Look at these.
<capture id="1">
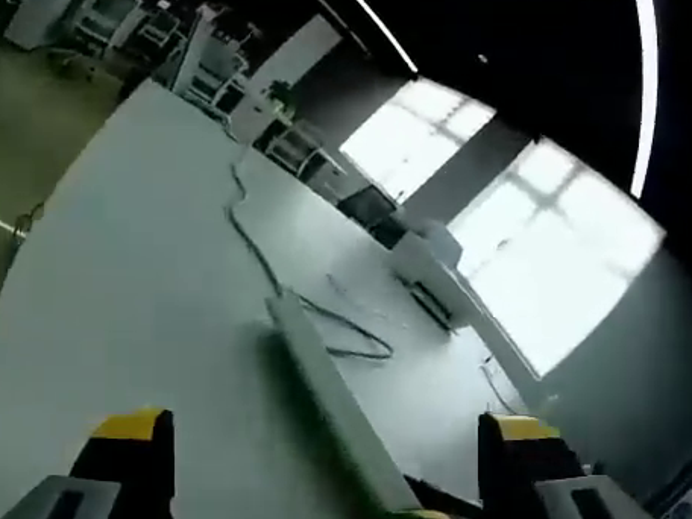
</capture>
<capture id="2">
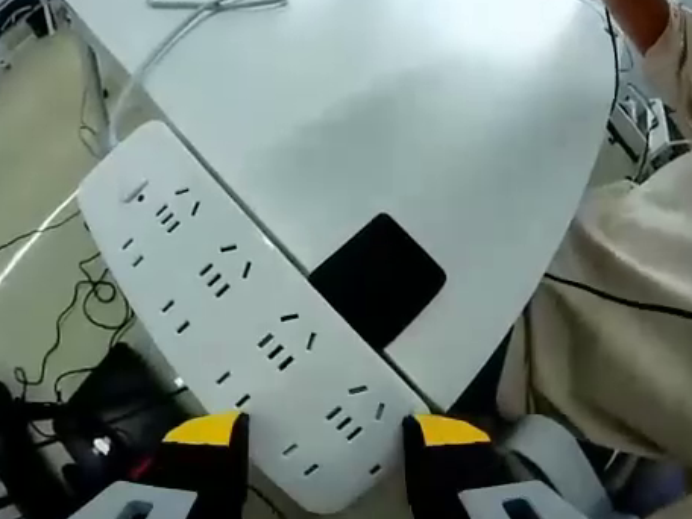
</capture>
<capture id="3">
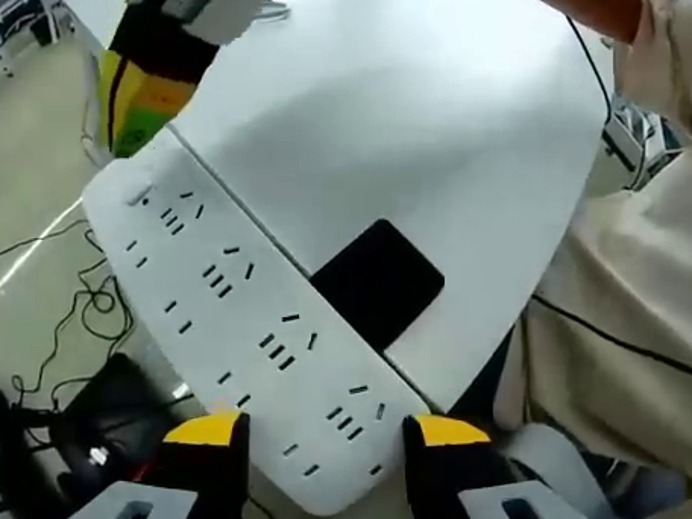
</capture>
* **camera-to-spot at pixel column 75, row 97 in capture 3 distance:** 0.99 m
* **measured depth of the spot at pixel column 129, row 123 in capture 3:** 0.10 m
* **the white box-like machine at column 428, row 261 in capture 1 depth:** 1.16 m
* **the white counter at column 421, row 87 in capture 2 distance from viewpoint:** 0.21 m
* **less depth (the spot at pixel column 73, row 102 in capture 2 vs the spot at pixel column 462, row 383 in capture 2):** the spot at pixel column 462, row 383 in capture 2
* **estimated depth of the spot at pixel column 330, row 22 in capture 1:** 4.45 m
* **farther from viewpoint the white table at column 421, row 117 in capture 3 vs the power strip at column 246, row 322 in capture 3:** the white table
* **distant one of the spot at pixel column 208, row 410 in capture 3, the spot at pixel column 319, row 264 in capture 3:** the spot at pixel column 319, row 264 in capture 3
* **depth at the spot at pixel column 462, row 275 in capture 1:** 2.94 m
